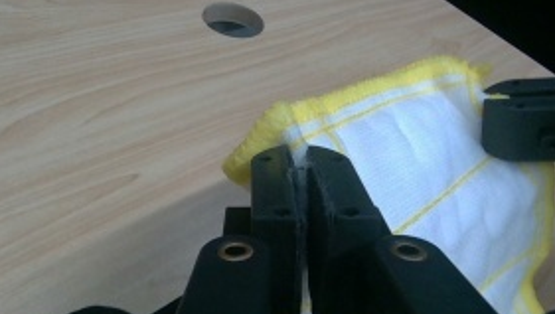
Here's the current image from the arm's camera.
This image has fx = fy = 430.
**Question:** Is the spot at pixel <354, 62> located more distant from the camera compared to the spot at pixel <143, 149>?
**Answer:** Yes.

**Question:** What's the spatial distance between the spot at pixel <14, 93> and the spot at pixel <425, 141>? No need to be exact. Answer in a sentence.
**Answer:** The real-world distance between the spot at pixel <14, 93> and the spot at pixel <425, 141> is approximately 0.22 m.

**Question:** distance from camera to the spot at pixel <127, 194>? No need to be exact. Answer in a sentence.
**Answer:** Seen from the camera, the spot at pixel <127, 194> lies at a depth of 0.21 m.

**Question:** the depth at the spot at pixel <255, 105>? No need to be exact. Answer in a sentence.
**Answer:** Looking through the camera, the spot at pixel <255, 105> is about 0.28 m away.

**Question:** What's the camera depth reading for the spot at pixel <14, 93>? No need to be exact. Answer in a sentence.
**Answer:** Seen from the camera, the spot at pixel <14, 93> lies at a depth of 0.24 m.

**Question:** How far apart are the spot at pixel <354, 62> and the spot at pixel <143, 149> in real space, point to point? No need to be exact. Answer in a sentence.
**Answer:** The direct distance between the spot at pixel <354, 62> and the spot at pixel <143, 149> works out to 0.19 m.

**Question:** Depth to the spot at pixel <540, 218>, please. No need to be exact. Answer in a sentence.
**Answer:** Seen from the camera, the spot at pixel <540, 218> lies at a depth of 0.18 m.

